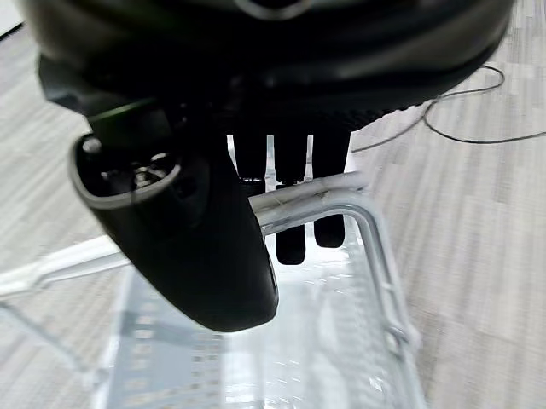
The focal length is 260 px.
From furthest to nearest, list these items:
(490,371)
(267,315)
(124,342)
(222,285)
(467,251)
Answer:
(467,251) → (490,371) → (124,342) → (267,315) → (222,285)

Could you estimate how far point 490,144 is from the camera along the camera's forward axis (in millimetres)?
784

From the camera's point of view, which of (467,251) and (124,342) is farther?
(467,251)

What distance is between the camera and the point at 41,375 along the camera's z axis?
621 millimetres

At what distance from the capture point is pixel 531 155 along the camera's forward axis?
0.746 m

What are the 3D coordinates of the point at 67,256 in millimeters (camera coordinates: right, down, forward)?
(-112, 24, 140)

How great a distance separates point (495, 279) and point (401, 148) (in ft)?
1.436

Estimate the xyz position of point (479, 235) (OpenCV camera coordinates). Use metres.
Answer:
(0.515, 0.058, 0.632)

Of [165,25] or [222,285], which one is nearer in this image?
[165,25]

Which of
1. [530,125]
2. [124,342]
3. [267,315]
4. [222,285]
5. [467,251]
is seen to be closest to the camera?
[222,285]

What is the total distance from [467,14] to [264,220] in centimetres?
7.3

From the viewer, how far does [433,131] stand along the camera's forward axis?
0.832 metres

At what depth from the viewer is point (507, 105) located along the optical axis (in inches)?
33.88

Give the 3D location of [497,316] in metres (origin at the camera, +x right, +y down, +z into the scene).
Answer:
(0.473, 0.219, 0.530)

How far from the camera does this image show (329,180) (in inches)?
3.98

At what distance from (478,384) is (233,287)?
0.639 meters

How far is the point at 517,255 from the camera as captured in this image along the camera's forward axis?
593mm

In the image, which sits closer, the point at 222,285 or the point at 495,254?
the point at 222,285

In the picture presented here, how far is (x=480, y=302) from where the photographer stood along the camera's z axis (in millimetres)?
547

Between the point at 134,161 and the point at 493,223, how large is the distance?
83.5cm

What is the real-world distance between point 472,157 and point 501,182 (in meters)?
0.108

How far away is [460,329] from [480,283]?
123 millimetres

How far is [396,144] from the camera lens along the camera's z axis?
820mm
